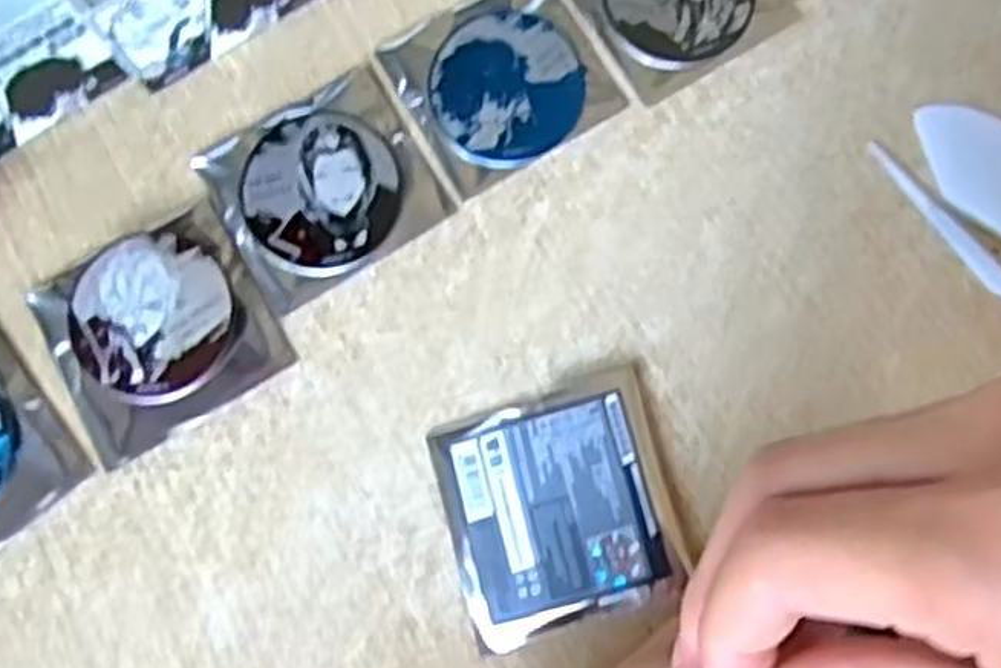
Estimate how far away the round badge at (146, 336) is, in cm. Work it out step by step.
Edge pixels: (63, 382), (249, 271)
True span: about 7.3 cm
Apparent span = sqrt((249 - 63)^2 + (382 - 271)^2) = 217 px
Focal length: about 1020 px
Distance from the camera = focal length * true span / apparent span = 1020 * 7.3 / 217 = 34.3 cm
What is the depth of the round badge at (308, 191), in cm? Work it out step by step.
Edge pixels: (234, 240), (413, 137)
True span: about 7.3 cm
Apparent span = sqrt((413 - 234)^2 + (240 - 137)^2) = 207 px
Distance from the camera = focal length * true span / apparent span = 1020 * 7.3 / 207 = 36.0 cm
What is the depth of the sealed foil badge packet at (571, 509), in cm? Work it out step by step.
Edge pixels: (522, 401), (584, 617)
True span: about 7.1 cm
Apparent span = sqrt((584 - 522)^2 + (617 - 401)^2) = 225 px
Distance from the camera = focal length * true span / apparent span = 1020 * 7.1 / 225 = 32.2 cm
